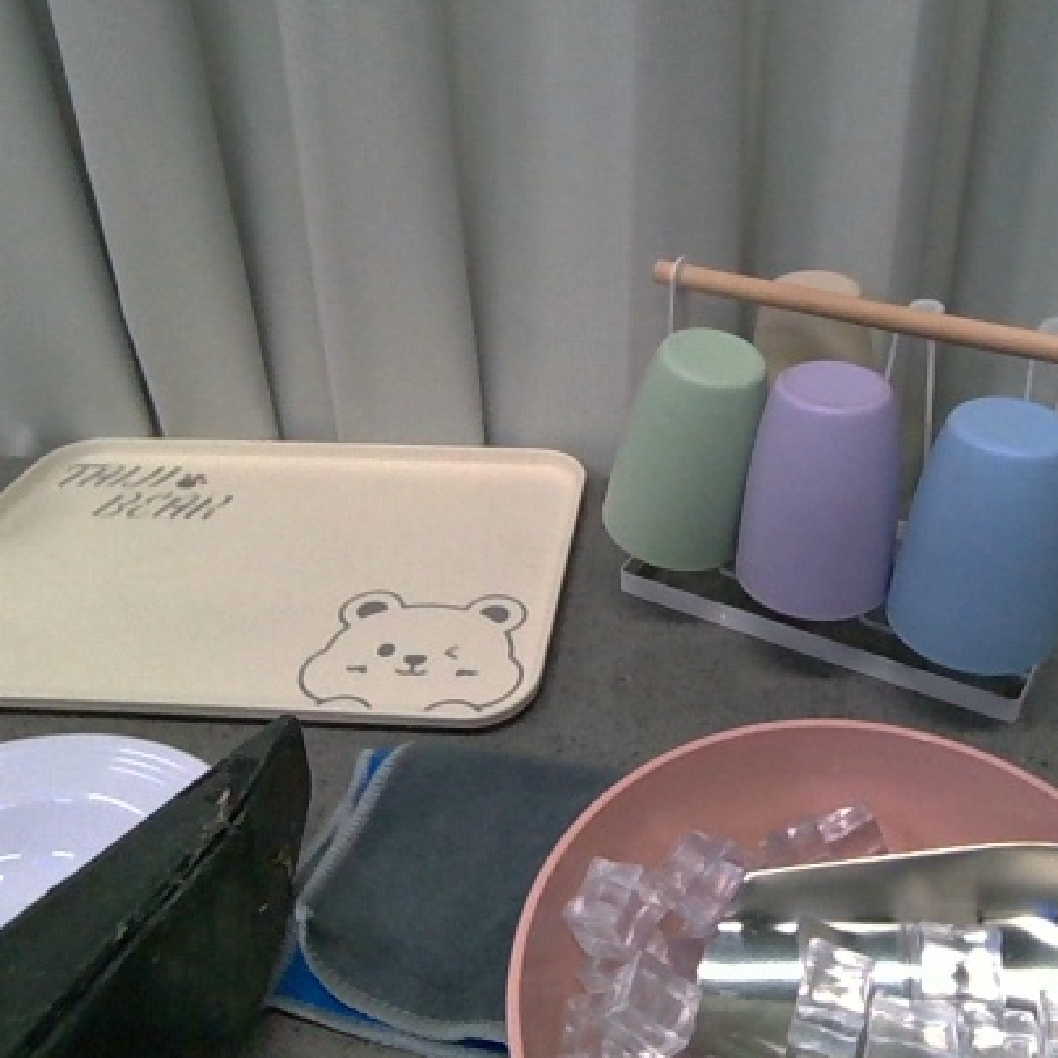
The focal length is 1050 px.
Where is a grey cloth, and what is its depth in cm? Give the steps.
Pixel: (417, 875)
Edge pixels: (377, 1040), (484, 750)
Size in pixels = √((484 − 377)² + (1040 − 750)²) = 309 px
Physical size ≈ 12.9 cm
Distance = focal length × physical size / size in pixels = 1050 × 12.9 / 309 = 43.8 cm
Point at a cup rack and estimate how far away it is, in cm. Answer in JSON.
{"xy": [860, 642], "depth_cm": 54.1}
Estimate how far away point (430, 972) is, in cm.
38.2
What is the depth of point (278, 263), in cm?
67.8
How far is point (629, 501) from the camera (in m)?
0.535
